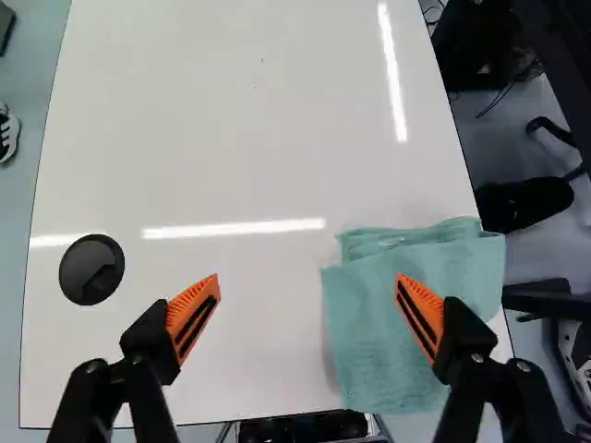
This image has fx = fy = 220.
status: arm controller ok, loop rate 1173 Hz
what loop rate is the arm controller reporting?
The arm controller reports a loop rate of 1173 Hz.
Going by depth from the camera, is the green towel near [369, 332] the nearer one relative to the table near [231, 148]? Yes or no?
yes
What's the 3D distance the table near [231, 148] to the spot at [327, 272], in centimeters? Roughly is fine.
22
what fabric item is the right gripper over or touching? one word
Towel
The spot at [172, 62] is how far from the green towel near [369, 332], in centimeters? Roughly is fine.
47
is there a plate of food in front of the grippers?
No, no food there.
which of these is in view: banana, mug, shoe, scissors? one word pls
Shoe
